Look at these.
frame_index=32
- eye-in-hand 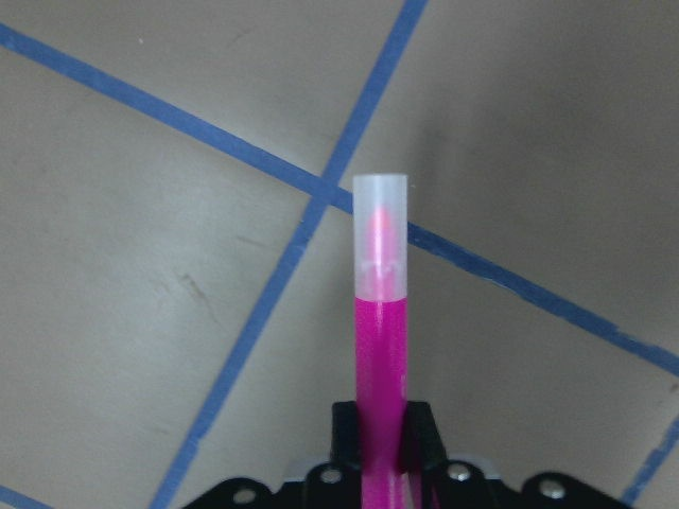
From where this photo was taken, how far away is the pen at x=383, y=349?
0.146 m

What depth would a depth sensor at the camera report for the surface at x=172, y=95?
0.250 m

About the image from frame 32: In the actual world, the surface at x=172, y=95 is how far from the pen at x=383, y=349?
0.181 m

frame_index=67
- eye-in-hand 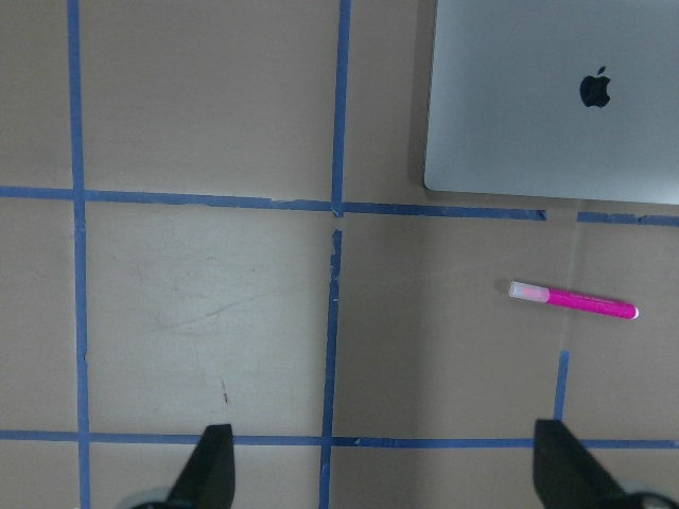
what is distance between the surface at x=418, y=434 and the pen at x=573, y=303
0.207 m

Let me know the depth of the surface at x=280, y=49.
0.445 m

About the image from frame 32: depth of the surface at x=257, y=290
0.264 m

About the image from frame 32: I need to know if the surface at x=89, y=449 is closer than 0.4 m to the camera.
Yes

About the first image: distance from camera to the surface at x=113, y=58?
0.248 m

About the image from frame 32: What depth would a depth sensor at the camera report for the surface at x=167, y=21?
0.245 m

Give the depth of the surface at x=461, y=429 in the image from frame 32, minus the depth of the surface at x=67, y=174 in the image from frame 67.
-0.175 m

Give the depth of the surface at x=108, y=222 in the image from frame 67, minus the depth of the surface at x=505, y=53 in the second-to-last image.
0.214 m

